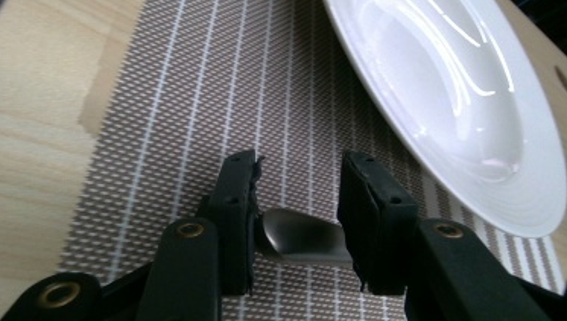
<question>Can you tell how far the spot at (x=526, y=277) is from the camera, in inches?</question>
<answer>It's roughly 8.1 in from the lens.</answer>
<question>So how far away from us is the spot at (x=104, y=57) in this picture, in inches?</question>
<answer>The camera is 3.9 in from the spot at (x=104, y=57).</answer>
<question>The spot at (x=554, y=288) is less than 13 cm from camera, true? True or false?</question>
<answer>false</answer>
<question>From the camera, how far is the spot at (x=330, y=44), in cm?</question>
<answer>That's 17.2 cm.</answer>
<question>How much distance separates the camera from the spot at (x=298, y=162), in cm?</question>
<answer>Somewhere near 13.1 cm.</answer>
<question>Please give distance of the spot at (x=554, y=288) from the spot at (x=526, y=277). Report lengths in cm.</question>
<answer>Somewhere around 3.4 cm.</answer>
